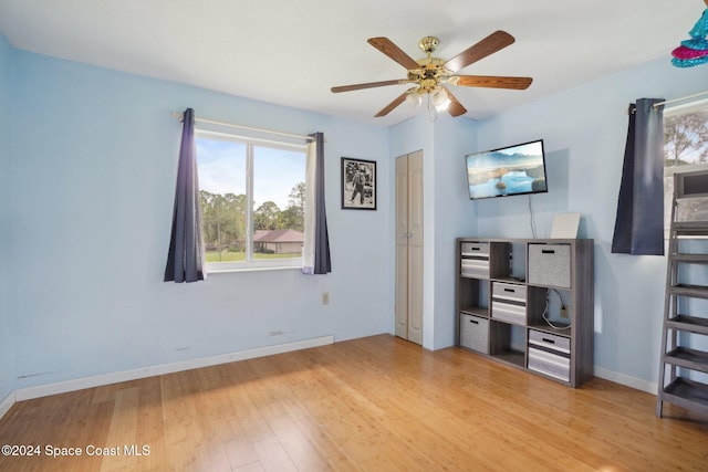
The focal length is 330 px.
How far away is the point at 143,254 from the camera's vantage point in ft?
8.90

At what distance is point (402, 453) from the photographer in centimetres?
181

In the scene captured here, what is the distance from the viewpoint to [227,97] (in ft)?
10.0

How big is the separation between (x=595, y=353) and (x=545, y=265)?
85 cm

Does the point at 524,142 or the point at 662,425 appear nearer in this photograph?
the point at 662,425

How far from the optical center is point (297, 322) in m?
3.41

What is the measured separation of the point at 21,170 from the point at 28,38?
2.89 ft

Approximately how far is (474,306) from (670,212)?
1850mm

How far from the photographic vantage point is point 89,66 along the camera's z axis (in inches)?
99.2

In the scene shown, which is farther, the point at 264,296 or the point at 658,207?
the point at 264,296

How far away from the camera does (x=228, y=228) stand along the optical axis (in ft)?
10.2

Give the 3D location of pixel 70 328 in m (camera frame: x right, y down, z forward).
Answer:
(-2.12, 0.70, 2.47)

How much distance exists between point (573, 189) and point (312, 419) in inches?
112

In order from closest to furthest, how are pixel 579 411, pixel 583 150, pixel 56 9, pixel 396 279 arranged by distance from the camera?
pixel 56 9 < pixel 579 411 < pixel 583 150 < pixel 396 279

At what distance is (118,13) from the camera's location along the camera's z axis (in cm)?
191

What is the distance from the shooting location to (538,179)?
112 inches

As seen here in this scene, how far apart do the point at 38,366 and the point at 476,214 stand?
4.09 meters

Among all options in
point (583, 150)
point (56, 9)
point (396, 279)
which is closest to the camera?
point (56, 9)

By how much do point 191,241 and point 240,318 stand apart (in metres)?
0.87

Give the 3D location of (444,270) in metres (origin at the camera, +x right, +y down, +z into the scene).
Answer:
(0.94, 0.36, 3.45)

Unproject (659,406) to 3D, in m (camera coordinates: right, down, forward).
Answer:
(1.99, 1.11, 2.14)

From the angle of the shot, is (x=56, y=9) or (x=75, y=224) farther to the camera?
(x=75, y=224)

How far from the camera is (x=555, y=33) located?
2.08 meters
